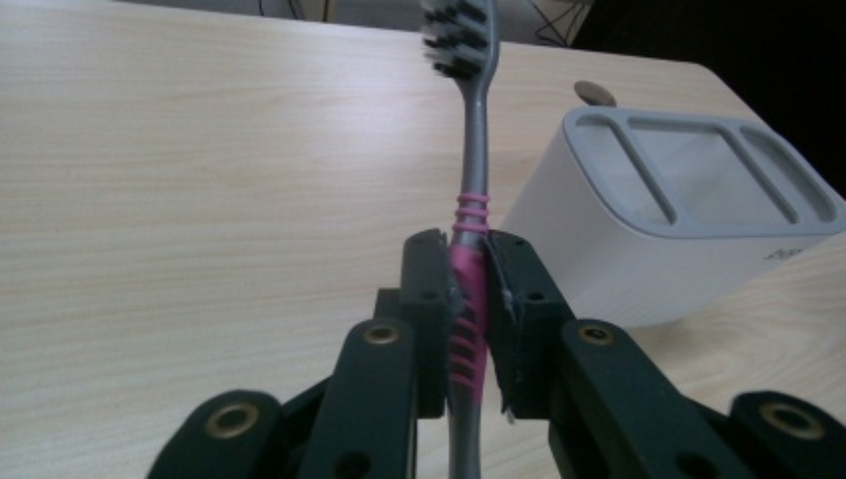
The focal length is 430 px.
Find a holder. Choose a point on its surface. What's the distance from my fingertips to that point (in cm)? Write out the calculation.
Where the fingertips would meet: pixel (460, 268), depth ≈ 11.4 cm
Holder: pixel (659, 248), depth ≈ 17.4 cm
Forward = object depth - fingertip depth = 17.4 - 11.4 = 6.0 cm
Right of the fingertips ≈ 8.6 cm
Down from the fingertips ≈ -0.4 cm
Straight-line distance = √(forward² + right² + down²) = √(6.0² + 8.6² + (-0.4)²) = 10.5 cm
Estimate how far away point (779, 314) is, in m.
0.328
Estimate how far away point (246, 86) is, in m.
0.315
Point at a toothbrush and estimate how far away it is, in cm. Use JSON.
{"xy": [471, 200], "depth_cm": 10.5}
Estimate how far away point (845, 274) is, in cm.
38.3
